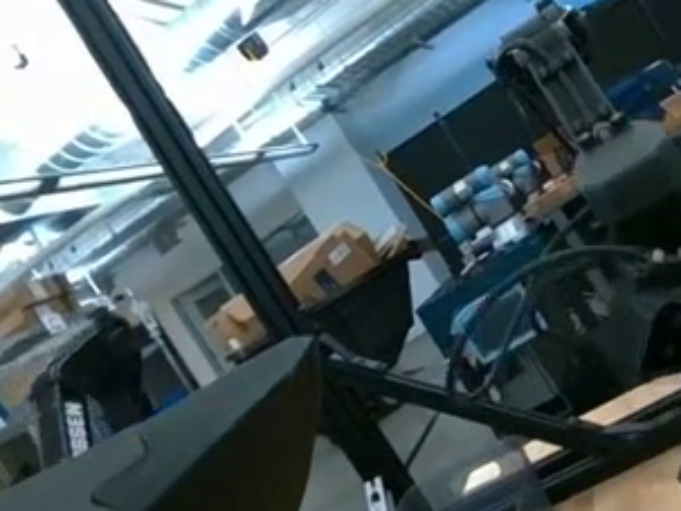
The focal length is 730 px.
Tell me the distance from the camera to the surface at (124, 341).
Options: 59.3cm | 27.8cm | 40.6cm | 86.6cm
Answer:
86.6cm
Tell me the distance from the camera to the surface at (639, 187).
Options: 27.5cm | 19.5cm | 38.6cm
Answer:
38.6cm
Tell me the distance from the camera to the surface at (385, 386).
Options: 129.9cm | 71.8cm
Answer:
71.8cm
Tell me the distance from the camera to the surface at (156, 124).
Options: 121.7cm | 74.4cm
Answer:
74.4cm
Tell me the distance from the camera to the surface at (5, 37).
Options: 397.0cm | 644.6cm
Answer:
397.0cm
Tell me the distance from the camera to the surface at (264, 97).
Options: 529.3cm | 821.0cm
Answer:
529.3cm
